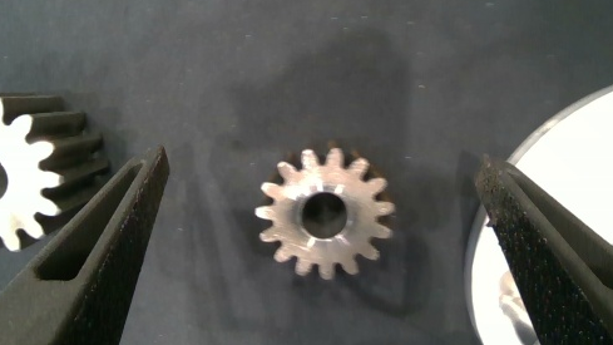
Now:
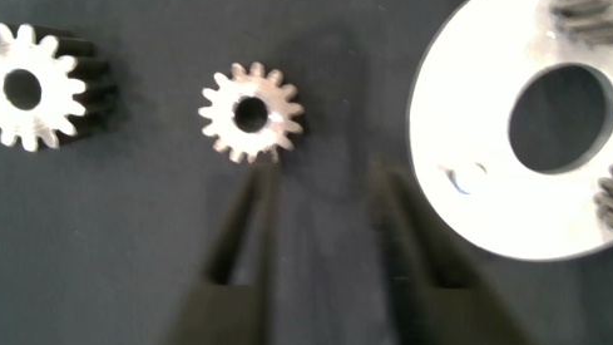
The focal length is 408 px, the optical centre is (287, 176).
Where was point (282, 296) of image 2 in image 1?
out of view
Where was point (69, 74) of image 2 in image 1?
[42, 164]
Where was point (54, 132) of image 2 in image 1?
[16, 232]
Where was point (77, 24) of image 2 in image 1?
[69, 89]
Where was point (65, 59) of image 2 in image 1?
[39, 145]
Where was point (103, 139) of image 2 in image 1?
hidden
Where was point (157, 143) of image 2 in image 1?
[152, 241]
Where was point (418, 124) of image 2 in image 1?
[484, 256]
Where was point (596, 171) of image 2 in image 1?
out of view
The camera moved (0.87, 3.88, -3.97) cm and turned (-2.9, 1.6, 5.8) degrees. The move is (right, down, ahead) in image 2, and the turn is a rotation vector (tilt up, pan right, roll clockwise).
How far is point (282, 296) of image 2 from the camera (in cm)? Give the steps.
Match in image 1: out of view, so can't triangulate
Depth by eye ~ 21.9 cm
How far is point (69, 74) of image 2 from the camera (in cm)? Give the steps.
Match in image 1: (42, 164)
Lens distortion: small
Corrected for the turn = (42, 164) rotated by (2.9, -1.6, -5.8) degrees = (25, 169)
Shift in y = 169 - 74 = 95 px
Pixels from centre = 169 - 176 = -7 px
Depth = (focal length * move down - pixels from centre * move ahead) / shift = (408 * 3.88 - (-7) * (-3.97)) / 95 = (1583.04 - 27.79) / 95 = 1555.25 / 95 = 16.4 cm
